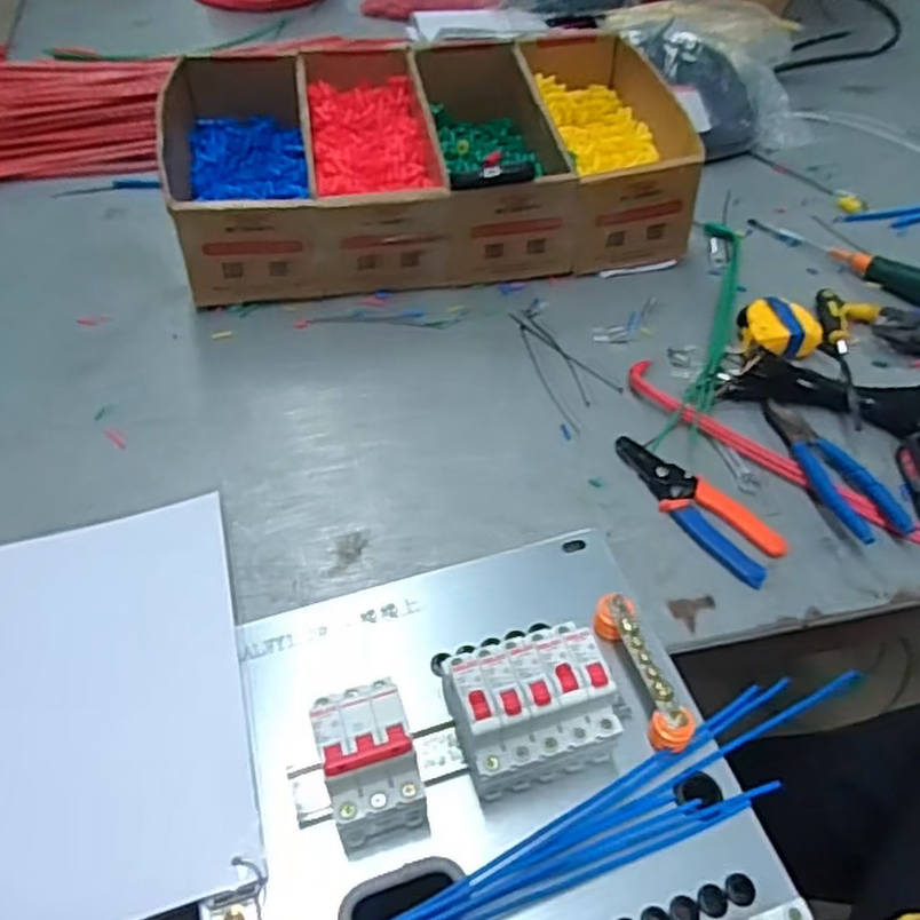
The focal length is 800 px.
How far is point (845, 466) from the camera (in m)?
0.668
